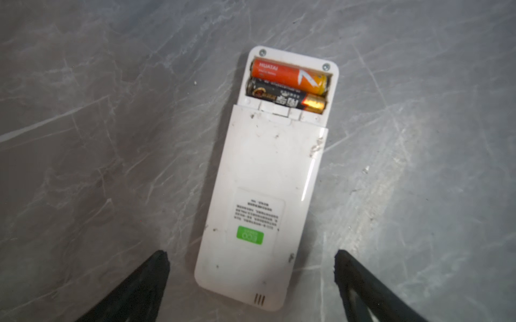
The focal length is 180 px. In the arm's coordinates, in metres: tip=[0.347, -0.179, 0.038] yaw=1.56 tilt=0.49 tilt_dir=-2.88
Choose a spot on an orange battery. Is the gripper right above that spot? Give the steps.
Orange battery: pixel (309, 81)
Spot straight below the gripper: (251, 254)
Error right in the picture ≈ 0.032 m
Error up in the picture ≈ 0.091 m
Picture right, in the arm's axes = (cos(yaw), sin(yaw)) = (cos(1.56), sin(1.56)) = (0.011, 1.000)
Picture up, in the arm's axes = (-sin(yaw), cos(yaw)) = (-1.000, 0.011)
Move = error right × picture right + error up × picture up = 0.032 × (0.011, 1.000) + 0.091 × (-1.000, 0.011) = (-0.091, 0.033) m
Target = tip + move = (0.347, -0.179) + (-0.091, 0.033) = (0.256, -0.146) m
Length of the move = √((-0.091)² + 0.033²) = 0.097 m
Lined up (within 0.02 m)? 0.097 ≥ 0.02, so no
